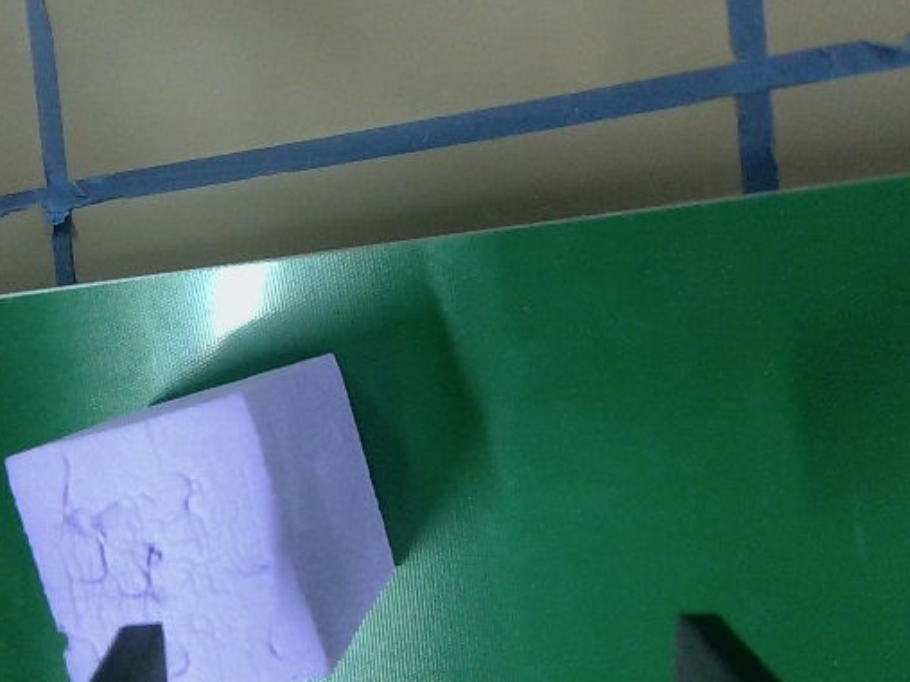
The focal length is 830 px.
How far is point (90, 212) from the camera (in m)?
0.314
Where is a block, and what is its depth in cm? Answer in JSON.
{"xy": [214, 515], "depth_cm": 17.1}
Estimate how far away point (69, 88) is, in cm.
31.3
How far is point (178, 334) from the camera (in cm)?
23.2
